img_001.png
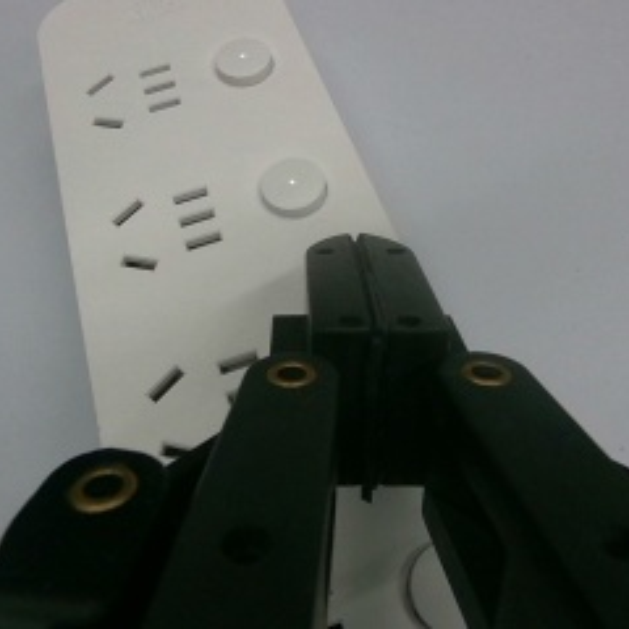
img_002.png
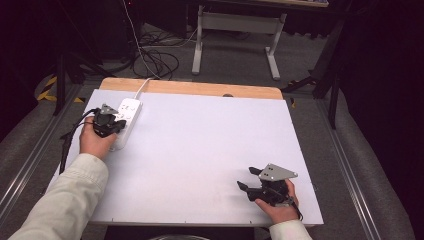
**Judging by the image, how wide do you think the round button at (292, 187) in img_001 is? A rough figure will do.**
14mm.

